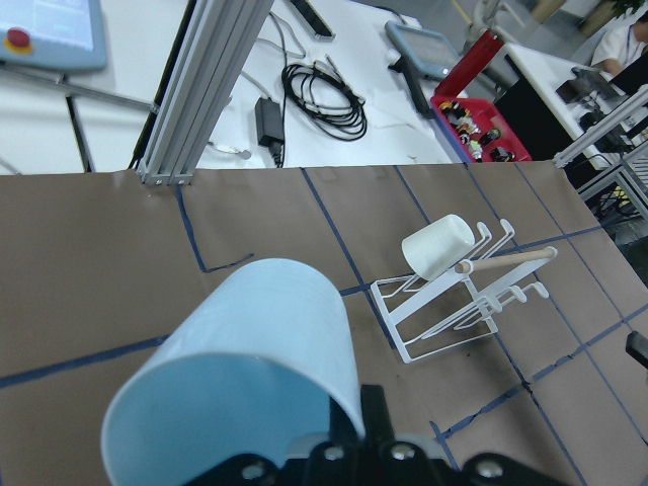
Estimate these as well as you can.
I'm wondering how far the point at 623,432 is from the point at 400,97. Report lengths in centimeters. Around 92.3 cm.
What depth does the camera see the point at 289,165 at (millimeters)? Approximately 908 mm.
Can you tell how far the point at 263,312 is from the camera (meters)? The point at 263,312 sits about 0.142 m away.
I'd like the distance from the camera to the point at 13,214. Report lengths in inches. The point at 13,214 sits about 20.4 in away.
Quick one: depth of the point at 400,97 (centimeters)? 127.8 cm, roughly.
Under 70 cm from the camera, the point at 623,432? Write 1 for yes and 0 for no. 0
